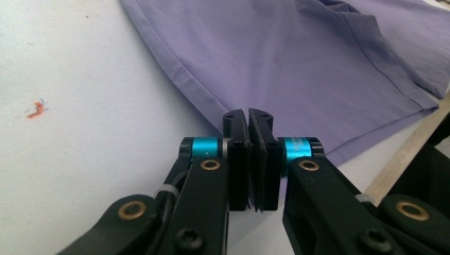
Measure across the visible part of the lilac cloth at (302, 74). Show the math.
Actual size ≈ 26.5 cm
Edge pixels: (135, 25), (429, 112)
Apparent size = sqrt((429 - 135)^2 + (112 - 25)^2) = 307 px
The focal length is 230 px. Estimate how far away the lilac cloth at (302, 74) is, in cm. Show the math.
Distance from the camera = focal length * actual size / apparent size = 230 * 26.5 / 307 = 19.9 cm
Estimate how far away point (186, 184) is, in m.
0.064
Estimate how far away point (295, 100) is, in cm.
17.8
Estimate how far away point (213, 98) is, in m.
0.138
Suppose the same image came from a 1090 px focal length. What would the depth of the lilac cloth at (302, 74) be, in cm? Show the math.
Distance from the camera = focal length * actual size / apparent size = 1090 * 26.5 / 307 = 94.1 cm
